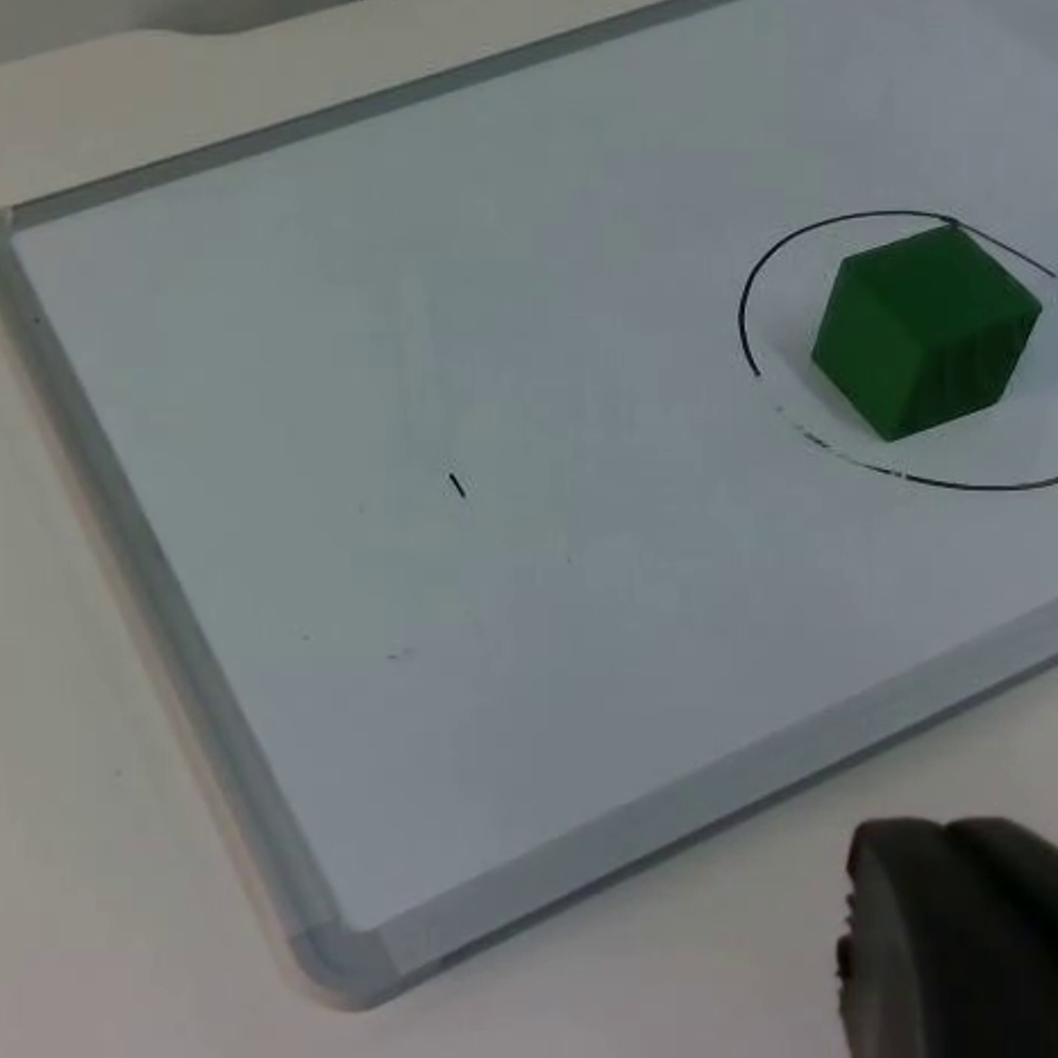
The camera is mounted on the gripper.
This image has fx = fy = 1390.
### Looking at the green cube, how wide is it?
77 millimeters

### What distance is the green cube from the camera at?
472 millimeters

